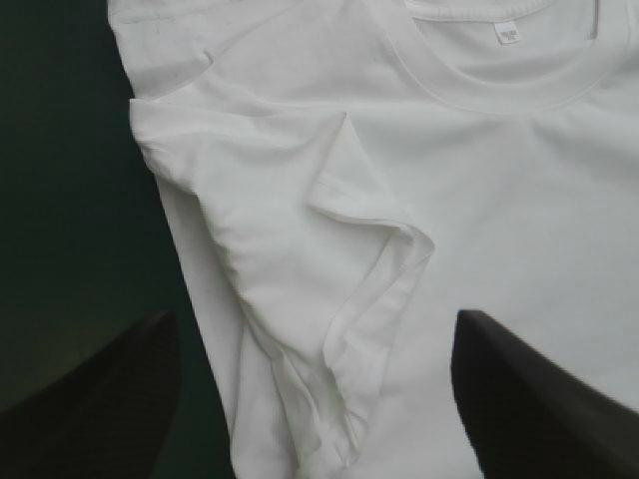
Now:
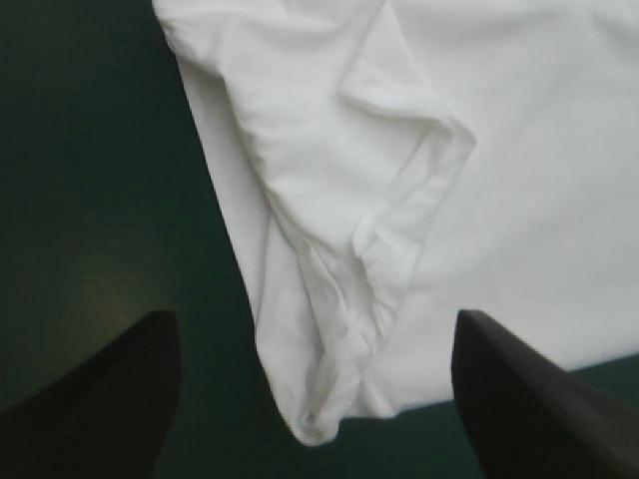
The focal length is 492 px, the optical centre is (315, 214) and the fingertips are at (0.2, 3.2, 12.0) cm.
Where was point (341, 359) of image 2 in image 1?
[315, 474]
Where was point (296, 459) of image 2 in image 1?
out of view
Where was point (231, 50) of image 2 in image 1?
[204, 170]
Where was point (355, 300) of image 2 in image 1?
[328, 411]
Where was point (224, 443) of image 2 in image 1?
out of view
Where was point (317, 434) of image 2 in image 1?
out of view
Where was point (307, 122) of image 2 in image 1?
[277, 231]
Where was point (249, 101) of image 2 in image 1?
[222, 216]
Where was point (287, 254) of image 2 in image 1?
[261, 362]
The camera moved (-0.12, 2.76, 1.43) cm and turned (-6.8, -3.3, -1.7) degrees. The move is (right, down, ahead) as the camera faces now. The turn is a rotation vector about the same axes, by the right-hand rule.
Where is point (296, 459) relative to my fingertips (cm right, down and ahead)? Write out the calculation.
Same point in image 1: out of view, so can't triangulate
Depth ≈ 28.8 cm
Right of the camera = (x - centre x) × depth / focal length = (296 - 315) × 28.8 / 492 = -1.1 cm
Down from the camera = (y - centre y) × depth / focal length = (459 - 214) × 28.8 / 492 = 14.3 cm
Offset = (right, down, depth) - fingertips = (-1.1, 14.3, 28.8) - (0.2, 3.2, 12.0) = (-1.3, 11.1, 16.8) cm
Is that point where the fingertips would close? no
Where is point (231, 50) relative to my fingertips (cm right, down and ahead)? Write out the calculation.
Same point in image 1: (204, 170)
Lens distortion: small
Without the rotation = (204, 170) rotated by (6.8, 3.3, 1.7) degrees = (234, 108)
Disparity in y = 108 - 50 = 58 px
Pixels from centre = 108 - 214 = -106 px
Depth = (focal length × move down - pixels from centre × move ahead) / disparity = (492 × 2.76 - (-106) × 1.43) / 58 = (1357.92 - (-151.58)) / 58 = 1509.5 / 58 = 26.0 cm
Right of the camera = (x - centre x) × depth / focal length = (231 - 315) × 26.0 / 492 = -4.4 cm
Down from the camera = (y - centre y) × depth / focal length = (50 - 214) × 26.0 / 492 = -8.7 cm
Offset = (right, down, depth) - fingertips = (-4.4, -8.7, 26.0) - (0.2, 3.2, 12.0) = (-4.6, -11.9, 14.0) cm
Is that point where the fingertips would close? no
